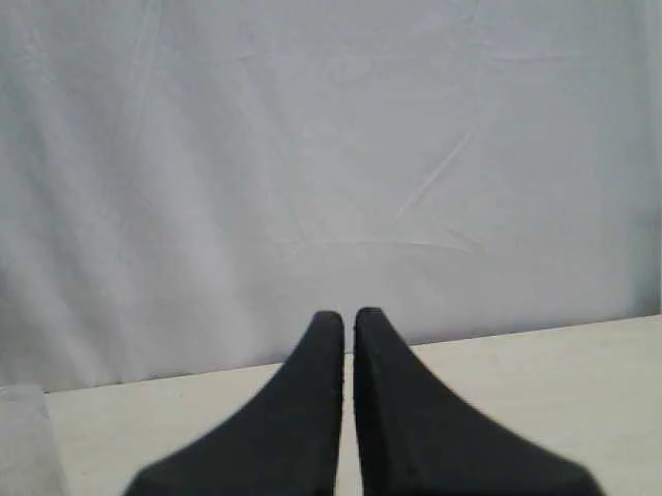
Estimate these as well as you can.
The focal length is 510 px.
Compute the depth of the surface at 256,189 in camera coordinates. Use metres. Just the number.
0.690

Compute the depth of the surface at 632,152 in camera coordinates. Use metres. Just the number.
0.614

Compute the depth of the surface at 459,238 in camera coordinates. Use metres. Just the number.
0.672

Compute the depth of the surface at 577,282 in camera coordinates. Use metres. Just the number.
0.669

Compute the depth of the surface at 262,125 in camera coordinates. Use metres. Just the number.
0.662

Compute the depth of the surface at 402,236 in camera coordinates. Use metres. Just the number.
0.681

